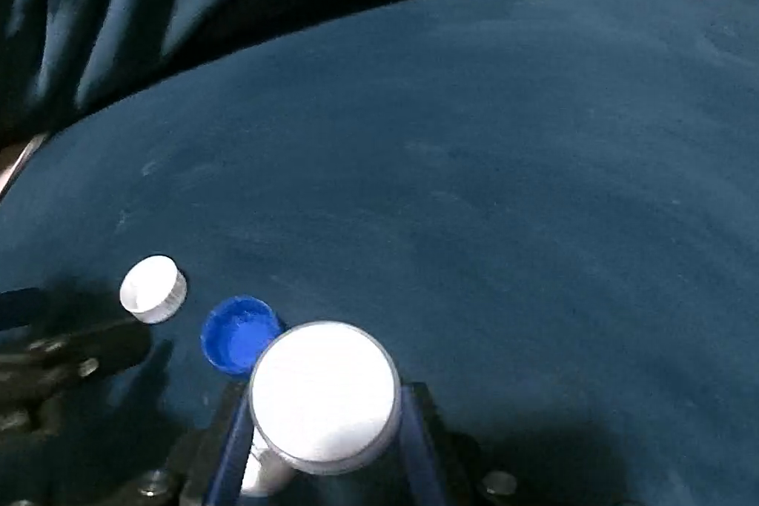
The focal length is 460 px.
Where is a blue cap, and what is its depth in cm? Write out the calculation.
Pixel: (237, 344)
Opposite edges: (212, 366), (263, 301)
Span in pixels = sqrt((263 - 212)^2 + (366 - 301)^2) = 83 px
Physical span: about 3.2 cm
Distance = focal length * physical span / span in pixels = 460 * 3.2 / 83 = 17.7 cm
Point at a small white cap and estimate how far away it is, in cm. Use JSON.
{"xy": [264, 473], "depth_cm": 13.9}
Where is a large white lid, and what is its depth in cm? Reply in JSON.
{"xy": [322, 394], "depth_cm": 11.2}
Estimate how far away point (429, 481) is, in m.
0.085
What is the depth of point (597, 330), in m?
0.134
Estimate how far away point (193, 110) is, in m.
0.287
